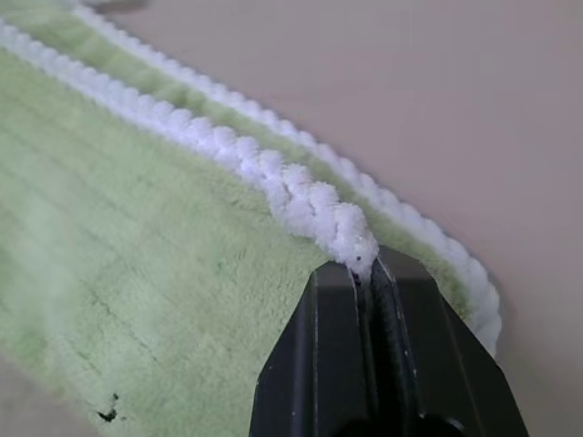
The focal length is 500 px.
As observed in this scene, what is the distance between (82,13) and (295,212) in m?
0.147

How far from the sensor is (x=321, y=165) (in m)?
0.131

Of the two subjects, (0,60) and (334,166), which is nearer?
(334,166)

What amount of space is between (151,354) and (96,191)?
54 mm

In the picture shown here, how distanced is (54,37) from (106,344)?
0.427 ft

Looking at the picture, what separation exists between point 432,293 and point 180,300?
0.062m

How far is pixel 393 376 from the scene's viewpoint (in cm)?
6.5

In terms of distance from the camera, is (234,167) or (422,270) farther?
(234,167)

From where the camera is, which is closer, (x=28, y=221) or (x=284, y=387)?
(x=284, y=387)

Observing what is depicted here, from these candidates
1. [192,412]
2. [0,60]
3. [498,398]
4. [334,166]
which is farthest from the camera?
[0,60]

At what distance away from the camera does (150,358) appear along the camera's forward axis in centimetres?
10.9

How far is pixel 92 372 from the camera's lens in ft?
0.369

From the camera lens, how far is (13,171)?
152 millimetres

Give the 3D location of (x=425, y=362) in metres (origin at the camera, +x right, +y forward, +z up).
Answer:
(0.017, 0.062, -0.018)

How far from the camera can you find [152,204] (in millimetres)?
131

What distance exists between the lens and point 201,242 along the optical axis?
0.393 ft

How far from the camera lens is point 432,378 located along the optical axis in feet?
0.196

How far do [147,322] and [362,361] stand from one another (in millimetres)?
66

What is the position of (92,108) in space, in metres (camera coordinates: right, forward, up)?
(-0.063, 0.161, 0.035)

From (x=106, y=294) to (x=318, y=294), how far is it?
69 mm

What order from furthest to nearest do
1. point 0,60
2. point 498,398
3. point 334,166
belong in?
point 0,60 → point 334,166 → point 498,398

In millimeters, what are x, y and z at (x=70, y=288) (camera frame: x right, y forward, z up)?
(-55, 125, -17)

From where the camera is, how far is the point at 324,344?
6.4 centimetres
